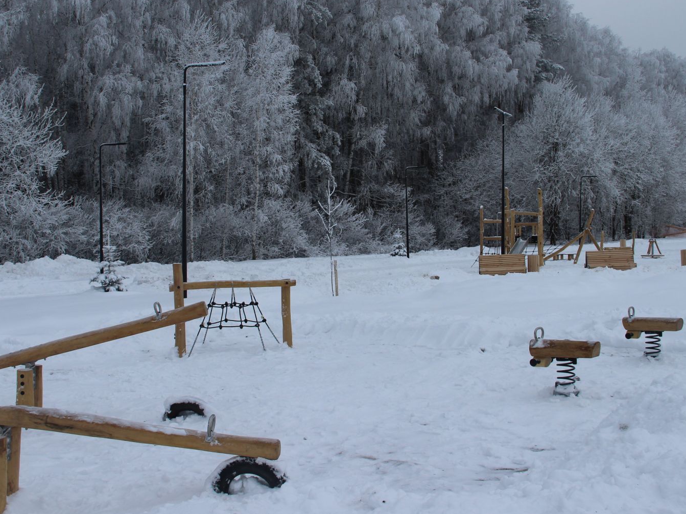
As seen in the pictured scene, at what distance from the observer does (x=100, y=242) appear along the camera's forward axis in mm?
24493

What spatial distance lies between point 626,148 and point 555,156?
221 inches

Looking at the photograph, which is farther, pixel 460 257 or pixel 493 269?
pixel 460 257

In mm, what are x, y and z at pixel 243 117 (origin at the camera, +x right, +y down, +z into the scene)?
(-4725, -6649, 29632)

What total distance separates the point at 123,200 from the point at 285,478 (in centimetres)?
2779

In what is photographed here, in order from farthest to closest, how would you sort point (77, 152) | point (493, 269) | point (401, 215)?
point (401, 215), point (77, 152), point (493, 269)

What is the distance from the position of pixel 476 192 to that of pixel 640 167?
11.2m

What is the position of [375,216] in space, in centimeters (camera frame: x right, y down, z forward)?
(191, -238, 3686)

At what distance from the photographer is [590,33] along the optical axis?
46.8 m

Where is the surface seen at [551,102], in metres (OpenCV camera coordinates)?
(12.52, -9.29, 37.71)

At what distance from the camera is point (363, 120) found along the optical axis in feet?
119

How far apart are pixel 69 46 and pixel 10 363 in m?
25.7

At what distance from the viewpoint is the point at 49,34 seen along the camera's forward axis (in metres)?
29.1

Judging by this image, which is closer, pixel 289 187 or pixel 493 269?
pixel 493 269

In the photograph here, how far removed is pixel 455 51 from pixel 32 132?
79.0 feet

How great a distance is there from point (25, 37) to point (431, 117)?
2314 centimetres

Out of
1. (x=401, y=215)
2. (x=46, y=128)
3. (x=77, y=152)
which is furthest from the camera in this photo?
(x=401, y=215)

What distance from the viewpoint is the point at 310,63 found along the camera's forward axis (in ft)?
110

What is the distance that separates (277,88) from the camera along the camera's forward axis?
29.7m

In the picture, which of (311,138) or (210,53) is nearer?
(210,53)

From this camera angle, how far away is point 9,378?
746 centimetres

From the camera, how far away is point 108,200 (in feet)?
93.5

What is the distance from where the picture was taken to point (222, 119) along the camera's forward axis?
28655 millimetres
